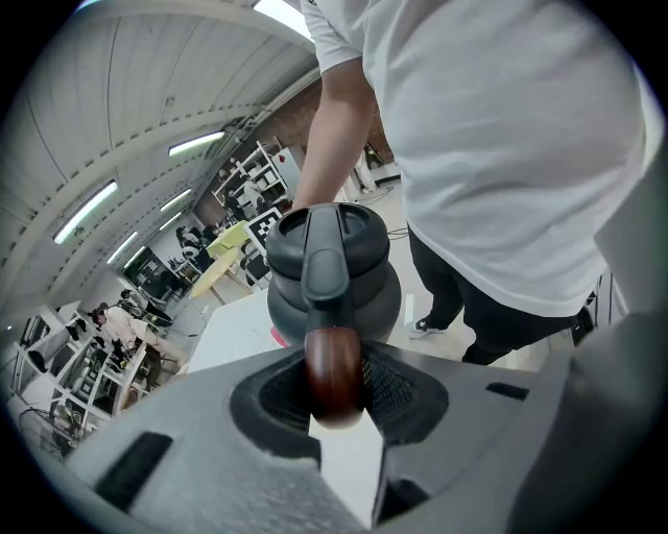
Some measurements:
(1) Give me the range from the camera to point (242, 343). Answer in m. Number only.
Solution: 0.4
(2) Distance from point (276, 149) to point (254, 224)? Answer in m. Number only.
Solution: 4.3
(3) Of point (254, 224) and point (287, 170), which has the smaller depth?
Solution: point (254, 224)
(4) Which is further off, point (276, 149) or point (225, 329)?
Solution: point (276, 149)
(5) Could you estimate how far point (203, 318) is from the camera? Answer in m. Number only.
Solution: 2.3
